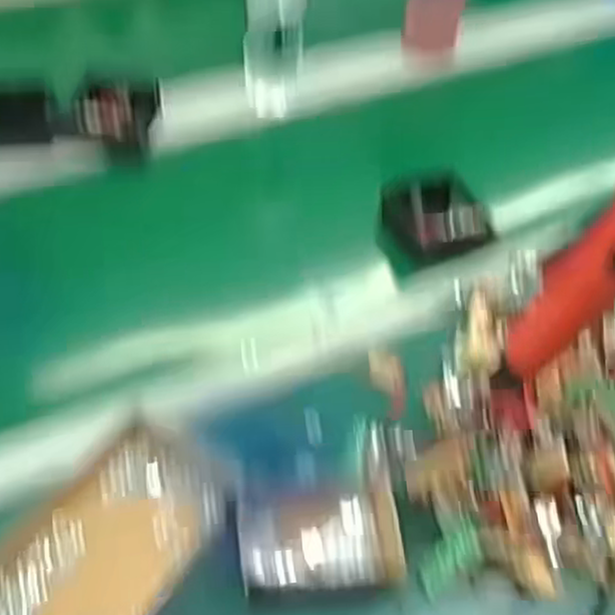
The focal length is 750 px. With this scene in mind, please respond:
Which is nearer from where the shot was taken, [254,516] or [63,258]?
[254,516]

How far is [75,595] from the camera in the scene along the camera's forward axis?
491 mm

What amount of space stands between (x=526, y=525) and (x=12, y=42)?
93.7cm

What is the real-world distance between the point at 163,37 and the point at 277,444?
0.821 meters

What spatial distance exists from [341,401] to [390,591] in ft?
0.483

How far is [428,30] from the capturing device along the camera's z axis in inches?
37.24

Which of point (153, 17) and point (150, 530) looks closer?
point (150, 530)

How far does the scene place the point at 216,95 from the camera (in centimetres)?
120.2

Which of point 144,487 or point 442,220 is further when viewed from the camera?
point 442,220

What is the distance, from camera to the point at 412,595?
0.510 metres

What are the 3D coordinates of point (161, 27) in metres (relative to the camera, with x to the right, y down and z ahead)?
(-0.223, -0.429, 1.165)

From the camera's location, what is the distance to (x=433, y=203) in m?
0.772

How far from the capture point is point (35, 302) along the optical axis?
91.4cm

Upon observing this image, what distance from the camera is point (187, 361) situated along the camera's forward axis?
1029 mm

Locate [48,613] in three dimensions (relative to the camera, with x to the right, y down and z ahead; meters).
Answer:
(-0.164, 0.194, 0.481)

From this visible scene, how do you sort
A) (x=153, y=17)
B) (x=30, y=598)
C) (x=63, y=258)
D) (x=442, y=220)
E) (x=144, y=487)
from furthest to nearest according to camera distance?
(x=153, y=17) > (x=63, y=258) > (x=442, y=220) > (x=144, y=487) > (x=30, y=598)

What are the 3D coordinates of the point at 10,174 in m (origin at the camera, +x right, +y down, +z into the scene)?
(-0.312, -0.139, 0.801)

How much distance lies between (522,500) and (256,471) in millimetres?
189

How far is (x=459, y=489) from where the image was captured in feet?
1.730

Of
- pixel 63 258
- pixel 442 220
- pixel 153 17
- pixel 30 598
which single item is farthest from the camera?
pixel 153 17

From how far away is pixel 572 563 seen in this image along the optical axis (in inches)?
20.74

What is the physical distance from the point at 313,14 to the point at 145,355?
27.05 inches

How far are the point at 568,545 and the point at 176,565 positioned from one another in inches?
10.81
